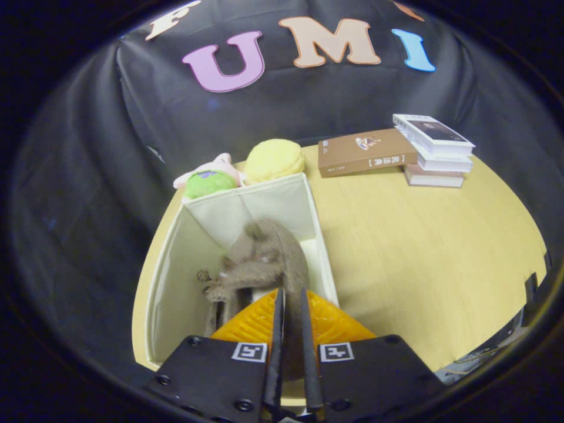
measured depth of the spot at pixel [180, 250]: 245 millimeters
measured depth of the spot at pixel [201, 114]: 626 millimeters
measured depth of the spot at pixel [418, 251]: 289 millimeters
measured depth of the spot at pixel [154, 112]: 566 millimeters
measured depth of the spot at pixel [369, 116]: 631 millimeters
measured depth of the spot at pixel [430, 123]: 428 millimeters
